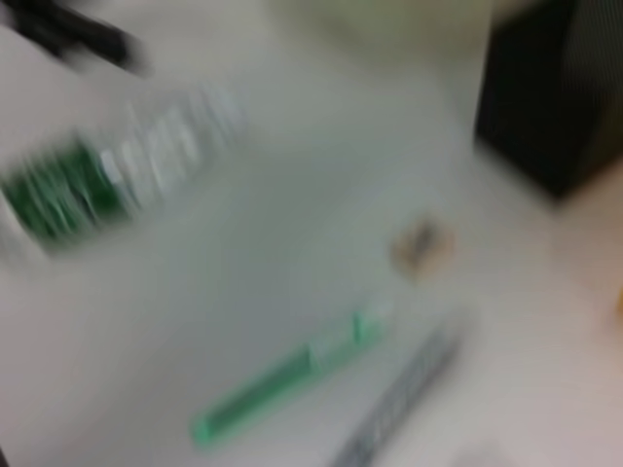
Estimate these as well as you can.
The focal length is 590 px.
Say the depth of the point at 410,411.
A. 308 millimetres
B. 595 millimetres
A.
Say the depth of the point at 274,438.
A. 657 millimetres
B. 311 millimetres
B.
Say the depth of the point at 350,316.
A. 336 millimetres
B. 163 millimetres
A.
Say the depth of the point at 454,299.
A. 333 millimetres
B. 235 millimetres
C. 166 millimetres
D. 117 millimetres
A.
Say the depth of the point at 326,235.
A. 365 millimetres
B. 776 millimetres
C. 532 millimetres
A.
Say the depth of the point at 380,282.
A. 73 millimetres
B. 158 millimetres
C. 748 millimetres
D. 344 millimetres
D.
